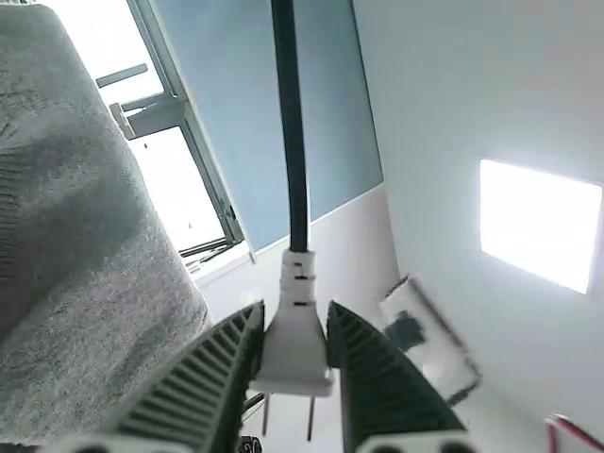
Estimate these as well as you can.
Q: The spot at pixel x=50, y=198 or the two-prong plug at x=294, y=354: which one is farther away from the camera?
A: The spot at pixel x=50, y=198 sits farther back.
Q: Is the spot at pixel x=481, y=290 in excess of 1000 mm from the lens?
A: Yes.
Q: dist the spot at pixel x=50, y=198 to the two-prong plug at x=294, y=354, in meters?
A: About 0.345 m apart.
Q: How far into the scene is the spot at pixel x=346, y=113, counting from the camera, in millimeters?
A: It's 2495 mm away.
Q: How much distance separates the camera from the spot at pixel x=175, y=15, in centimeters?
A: The camera is 203.7 cm from the spot at pixel x=175, y=15.
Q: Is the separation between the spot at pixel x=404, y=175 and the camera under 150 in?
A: Yes.
